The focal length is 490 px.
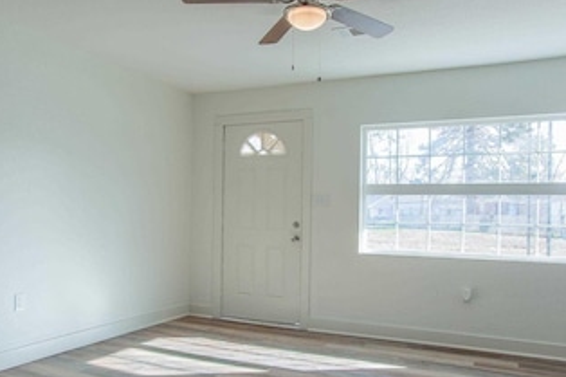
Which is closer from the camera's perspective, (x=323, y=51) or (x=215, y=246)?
(x=323, y=51)

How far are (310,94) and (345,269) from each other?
1710 millimetres

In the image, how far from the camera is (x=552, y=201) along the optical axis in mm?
4005

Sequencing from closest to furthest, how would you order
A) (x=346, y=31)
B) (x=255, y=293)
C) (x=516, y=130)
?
(x=346, y=31) < (x=516, y=130) < (x=255, y=293)

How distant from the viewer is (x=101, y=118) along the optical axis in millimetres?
4252

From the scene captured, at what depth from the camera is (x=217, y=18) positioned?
328 cm

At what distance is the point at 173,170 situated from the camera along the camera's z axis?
5.12m

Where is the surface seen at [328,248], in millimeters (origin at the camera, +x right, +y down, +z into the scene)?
(435, 579, 4693)

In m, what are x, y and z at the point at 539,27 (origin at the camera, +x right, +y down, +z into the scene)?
(1.70, -1.05, 3.37)

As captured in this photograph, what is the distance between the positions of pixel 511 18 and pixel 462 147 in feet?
4.34

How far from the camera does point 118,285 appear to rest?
4.38 m

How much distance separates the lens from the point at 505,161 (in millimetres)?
4169

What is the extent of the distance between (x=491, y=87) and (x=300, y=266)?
232 centimetres

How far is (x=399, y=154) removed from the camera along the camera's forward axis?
4573mm

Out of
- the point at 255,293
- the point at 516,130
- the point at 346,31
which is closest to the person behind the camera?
the point at 346,31

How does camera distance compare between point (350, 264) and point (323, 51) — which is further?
point (350, 264)

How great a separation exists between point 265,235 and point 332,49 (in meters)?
2.00

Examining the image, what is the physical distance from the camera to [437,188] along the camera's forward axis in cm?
438

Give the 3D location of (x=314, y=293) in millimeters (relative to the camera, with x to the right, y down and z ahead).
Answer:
(302, 1021, 4729)

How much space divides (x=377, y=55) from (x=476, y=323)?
2.35 m

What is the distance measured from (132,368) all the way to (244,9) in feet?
8.29

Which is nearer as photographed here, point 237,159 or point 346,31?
point 346,31

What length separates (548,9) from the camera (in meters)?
3.09
